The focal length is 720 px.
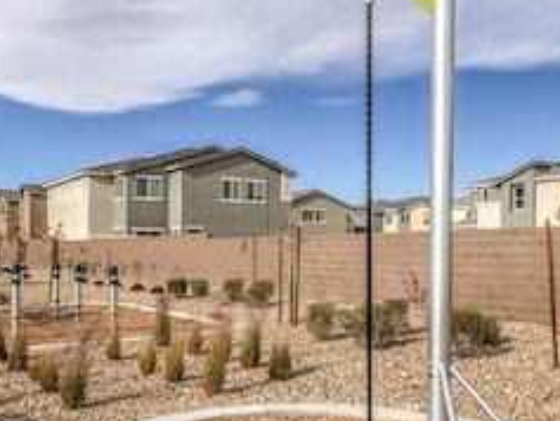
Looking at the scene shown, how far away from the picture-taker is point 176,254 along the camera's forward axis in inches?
1085

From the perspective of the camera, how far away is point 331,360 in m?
9.84

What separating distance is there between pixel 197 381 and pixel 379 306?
4.19 meters

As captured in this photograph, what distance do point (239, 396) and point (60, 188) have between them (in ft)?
152

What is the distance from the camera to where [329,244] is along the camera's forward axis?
61.9ft

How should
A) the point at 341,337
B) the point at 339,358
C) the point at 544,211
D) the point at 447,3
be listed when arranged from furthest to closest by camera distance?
1. the point at 544,211
2. the point at 341,337
3. the point at 339,358
4. the point at 447,3

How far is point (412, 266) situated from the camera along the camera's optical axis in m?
15.6

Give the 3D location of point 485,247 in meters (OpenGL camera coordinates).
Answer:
(3.93, -0.72, -13.37)

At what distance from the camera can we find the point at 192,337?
33.8 ft

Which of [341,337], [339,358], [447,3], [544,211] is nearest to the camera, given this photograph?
[447,3]

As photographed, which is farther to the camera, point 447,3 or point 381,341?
point 381,341

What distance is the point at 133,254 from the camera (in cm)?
3115

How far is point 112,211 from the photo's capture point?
45508mm

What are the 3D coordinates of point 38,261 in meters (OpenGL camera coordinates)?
(-13.66, -3.00, -41.91)

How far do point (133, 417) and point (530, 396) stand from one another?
4147mm

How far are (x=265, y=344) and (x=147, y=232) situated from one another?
32.0 m

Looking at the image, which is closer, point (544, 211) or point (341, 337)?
point (341, 337)

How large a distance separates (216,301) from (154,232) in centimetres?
2289

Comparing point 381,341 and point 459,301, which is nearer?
point 381,341

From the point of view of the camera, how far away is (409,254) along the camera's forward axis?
15.7 metres

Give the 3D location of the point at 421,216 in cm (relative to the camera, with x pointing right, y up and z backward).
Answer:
(1289, -64, -6381)

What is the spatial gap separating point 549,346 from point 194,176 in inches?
1341

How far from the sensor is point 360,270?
17.5m
